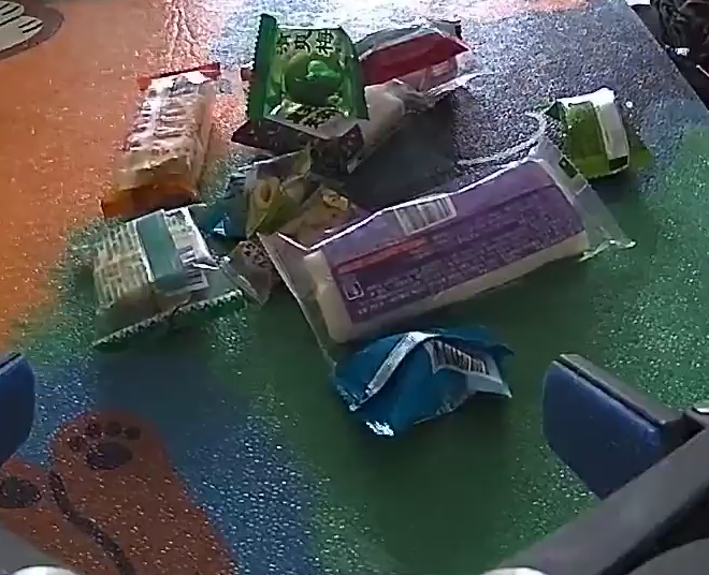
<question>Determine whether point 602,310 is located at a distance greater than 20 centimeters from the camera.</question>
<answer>Yes</answer>
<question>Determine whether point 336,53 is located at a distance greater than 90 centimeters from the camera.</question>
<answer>No</answer>
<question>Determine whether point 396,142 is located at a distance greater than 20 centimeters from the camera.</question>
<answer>Yes</answer>
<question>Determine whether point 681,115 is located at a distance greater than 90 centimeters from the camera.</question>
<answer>No</answer>
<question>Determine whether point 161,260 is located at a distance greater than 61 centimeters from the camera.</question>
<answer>No</answer>
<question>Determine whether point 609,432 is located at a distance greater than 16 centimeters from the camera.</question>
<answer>No</answer>
